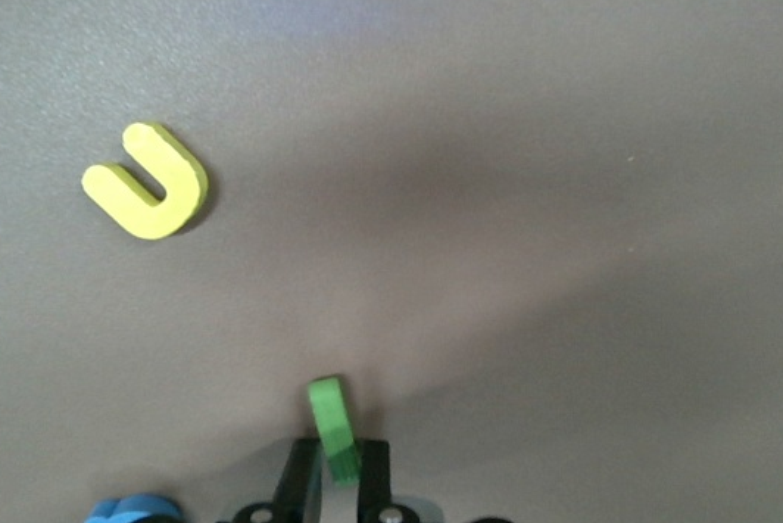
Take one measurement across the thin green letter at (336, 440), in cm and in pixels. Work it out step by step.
Actual size ≈ 3.1 cm
Edges: (321, 378), (348, 484)
Size in pixels = √((348 − 321)² + (484 − 378)²) = 109 px
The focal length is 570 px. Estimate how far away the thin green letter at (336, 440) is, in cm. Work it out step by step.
Depth = focal length × actual size ÷ size in pixels = 570 × 3.1 ÷ 109 = 16.2 cm
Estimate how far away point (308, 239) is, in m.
0.148
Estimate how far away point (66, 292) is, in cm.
14.8
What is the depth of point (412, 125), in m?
0.143
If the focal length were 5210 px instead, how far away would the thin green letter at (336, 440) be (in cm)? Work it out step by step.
Depth = focal length × actual size ÷ size in pixels = 5210 × 3.1 ÷ 109 = 148.2 cm
